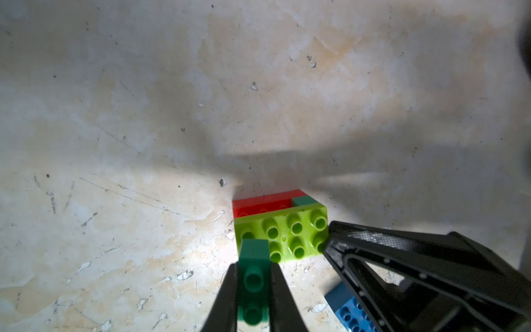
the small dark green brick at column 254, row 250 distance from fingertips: 1.3 centimeters.
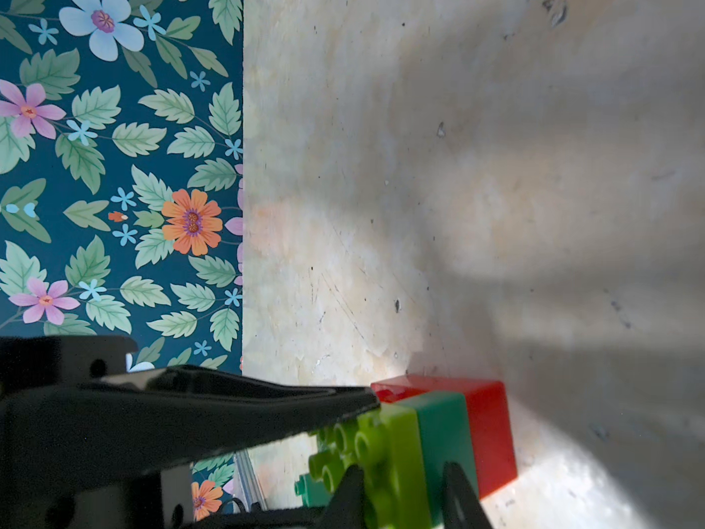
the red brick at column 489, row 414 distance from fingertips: 3.6 centimeters.
